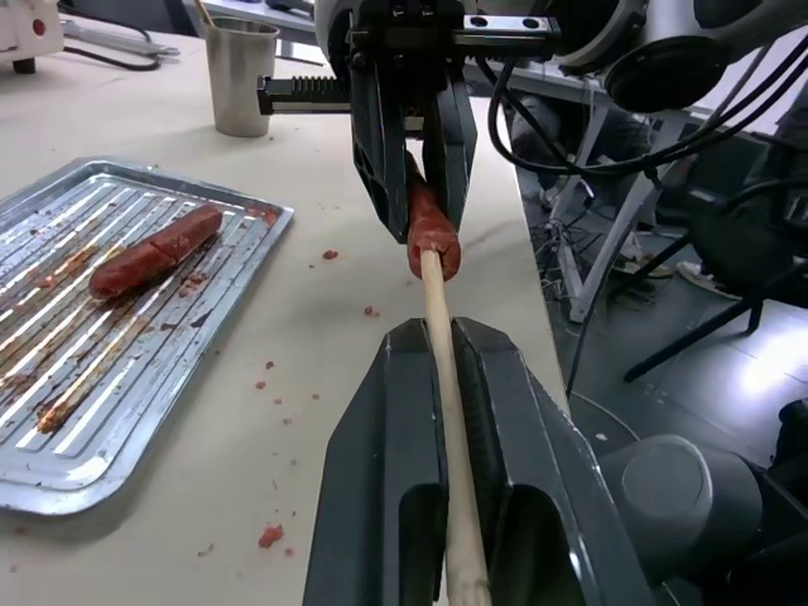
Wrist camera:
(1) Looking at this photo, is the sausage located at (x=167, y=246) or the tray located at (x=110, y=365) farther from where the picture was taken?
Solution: sausage
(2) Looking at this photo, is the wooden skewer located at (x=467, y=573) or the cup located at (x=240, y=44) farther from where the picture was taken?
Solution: cup
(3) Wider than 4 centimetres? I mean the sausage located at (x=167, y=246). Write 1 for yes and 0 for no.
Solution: 0
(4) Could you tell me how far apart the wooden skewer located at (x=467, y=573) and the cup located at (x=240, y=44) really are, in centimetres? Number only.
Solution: 46.1
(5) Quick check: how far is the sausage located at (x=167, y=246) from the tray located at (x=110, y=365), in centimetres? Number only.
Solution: 7.9
